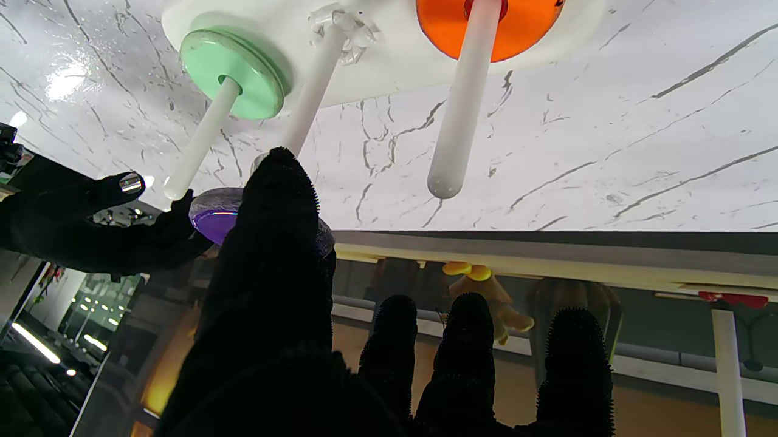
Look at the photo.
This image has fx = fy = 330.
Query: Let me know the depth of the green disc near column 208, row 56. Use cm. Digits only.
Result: 17.9
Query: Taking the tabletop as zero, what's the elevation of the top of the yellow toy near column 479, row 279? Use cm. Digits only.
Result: 8.4
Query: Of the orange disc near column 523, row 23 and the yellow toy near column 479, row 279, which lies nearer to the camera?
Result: orange disc
